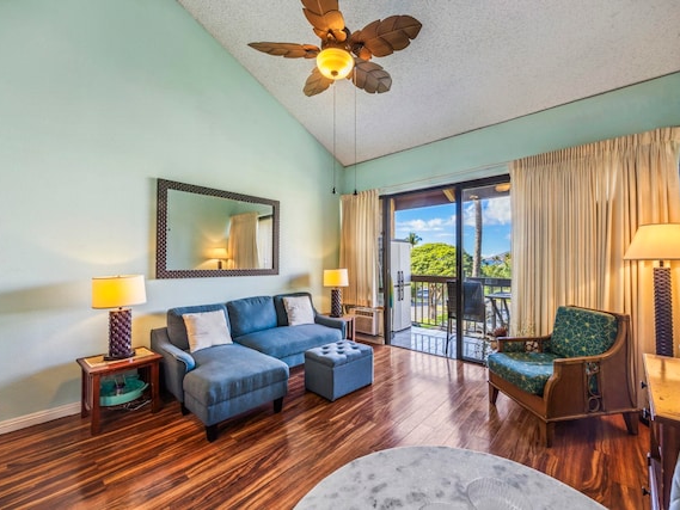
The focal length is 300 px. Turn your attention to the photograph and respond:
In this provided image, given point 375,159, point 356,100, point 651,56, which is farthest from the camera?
point 375,159

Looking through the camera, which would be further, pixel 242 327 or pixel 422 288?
pixel 422 288

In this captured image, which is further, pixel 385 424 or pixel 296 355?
pixel 296 355

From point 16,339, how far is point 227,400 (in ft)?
5.72

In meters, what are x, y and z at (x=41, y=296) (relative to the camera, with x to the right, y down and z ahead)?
(-2.41, 0.34, 2.57)

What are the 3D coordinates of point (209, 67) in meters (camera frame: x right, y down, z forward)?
(-1.47, -2.14, 3.52)

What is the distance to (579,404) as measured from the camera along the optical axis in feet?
6.82

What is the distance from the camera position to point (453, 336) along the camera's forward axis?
4404 mm

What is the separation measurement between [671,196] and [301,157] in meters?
4.06

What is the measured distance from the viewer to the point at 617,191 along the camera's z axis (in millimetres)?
2580

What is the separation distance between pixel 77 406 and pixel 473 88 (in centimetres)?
479

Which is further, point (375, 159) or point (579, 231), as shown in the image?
point (375, 159)

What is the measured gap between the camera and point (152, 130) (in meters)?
3.12

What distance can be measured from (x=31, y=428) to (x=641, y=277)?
16.8ft

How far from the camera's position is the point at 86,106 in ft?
9.03

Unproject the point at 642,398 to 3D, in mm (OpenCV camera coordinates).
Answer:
(2586, 1224, 2437)

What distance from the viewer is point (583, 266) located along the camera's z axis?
8.98 feet

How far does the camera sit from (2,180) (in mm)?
2421

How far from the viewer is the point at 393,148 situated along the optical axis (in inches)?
172

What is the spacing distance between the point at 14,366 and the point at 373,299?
373cm

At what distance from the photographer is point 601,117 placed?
8.97ft

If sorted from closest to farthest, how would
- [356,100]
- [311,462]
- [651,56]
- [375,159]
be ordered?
[311,462] → [651,56] → [356,100] → [375,159]

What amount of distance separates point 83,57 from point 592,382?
4926 millimetres
